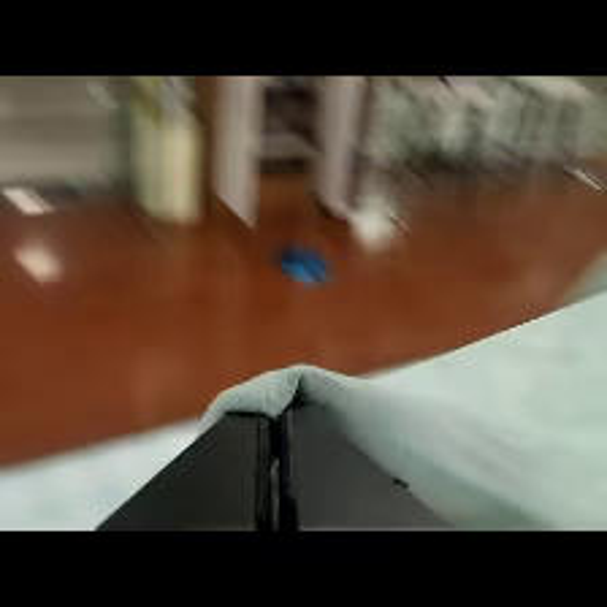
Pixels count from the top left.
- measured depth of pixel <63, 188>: 127.2 cm
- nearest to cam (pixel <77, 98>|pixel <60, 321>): pixel <60, 321>
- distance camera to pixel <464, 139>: 159.9 cm
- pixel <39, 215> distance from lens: 118.3 cm
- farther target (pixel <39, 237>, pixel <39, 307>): pixel <39, 237>
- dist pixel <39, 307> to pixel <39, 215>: 27.7 cm
